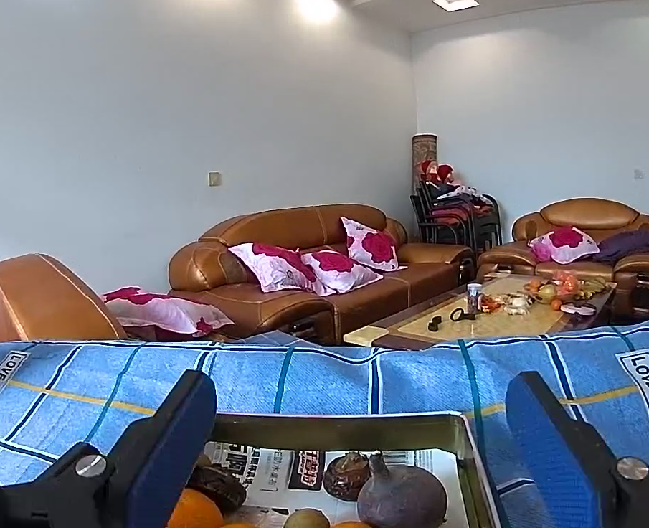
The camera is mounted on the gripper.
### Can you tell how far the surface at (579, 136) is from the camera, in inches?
134.6 inches

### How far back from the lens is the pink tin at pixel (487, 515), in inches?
7.1 inches

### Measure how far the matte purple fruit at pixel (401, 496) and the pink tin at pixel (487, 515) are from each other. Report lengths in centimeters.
4.5 centimeters

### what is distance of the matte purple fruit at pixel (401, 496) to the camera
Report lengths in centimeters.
20.2 centimeters

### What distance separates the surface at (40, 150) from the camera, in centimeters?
192.5 centimeters

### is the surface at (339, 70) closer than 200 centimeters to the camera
no

